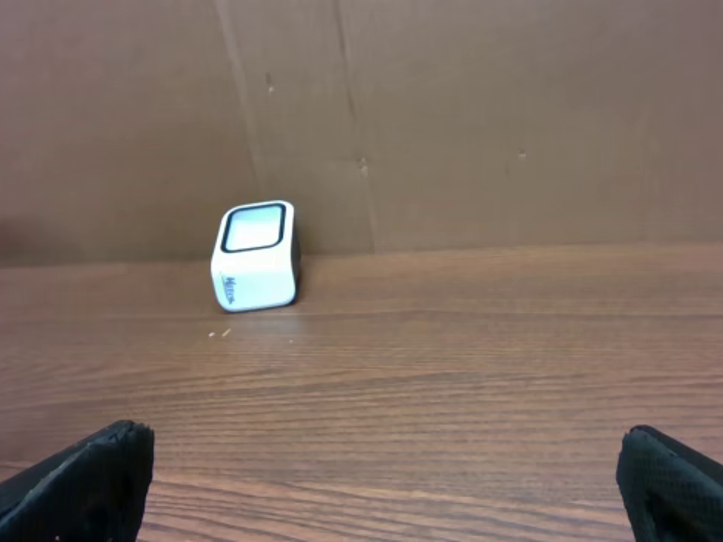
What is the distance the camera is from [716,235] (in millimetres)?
534

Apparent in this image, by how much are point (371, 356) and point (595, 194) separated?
0.329 metres

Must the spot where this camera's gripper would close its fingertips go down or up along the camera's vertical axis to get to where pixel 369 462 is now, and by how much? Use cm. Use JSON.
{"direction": "down", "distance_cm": 9.5}

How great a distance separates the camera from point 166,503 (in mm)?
329

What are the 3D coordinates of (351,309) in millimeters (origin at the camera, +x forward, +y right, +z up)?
(528, -10, -41)

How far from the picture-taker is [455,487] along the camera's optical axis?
0.987ft

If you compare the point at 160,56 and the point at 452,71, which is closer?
the point at 452,71

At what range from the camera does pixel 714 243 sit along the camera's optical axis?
0.531m

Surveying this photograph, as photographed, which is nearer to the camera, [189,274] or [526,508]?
[526,508]

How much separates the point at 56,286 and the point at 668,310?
772 mm

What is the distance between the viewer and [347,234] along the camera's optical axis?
65.9 cm

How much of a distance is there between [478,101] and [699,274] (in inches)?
11.67

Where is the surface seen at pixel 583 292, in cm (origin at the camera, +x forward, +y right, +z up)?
(48.2, 22.5, -2.2)

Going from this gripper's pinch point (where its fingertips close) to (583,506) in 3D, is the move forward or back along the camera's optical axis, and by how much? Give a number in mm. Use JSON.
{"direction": "forward", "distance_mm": 179}

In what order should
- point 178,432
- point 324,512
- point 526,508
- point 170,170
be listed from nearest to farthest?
point 526,508 < point 324,512 < point 178,432 < point 170,170

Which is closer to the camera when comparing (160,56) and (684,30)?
(684,30)

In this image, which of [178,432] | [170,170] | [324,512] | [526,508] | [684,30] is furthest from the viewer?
[170,170]

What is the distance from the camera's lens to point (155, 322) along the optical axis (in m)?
0.570

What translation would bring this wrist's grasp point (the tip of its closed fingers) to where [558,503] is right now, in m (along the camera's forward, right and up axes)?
(0.183, 0.110, -0.101)

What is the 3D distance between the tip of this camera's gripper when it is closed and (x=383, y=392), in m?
0.307

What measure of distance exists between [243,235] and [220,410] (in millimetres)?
227

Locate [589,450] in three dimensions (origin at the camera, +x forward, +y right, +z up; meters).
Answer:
(0.308, 0.148, -0.116)

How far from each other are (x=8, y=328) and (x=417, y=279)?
0.502 meters

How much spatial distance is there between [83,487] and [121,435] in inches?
0.46

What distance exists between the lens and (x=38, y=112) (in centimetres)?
71.8

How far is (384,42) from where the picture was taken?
544mm

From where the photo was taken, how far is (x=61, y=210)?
2.574 ft
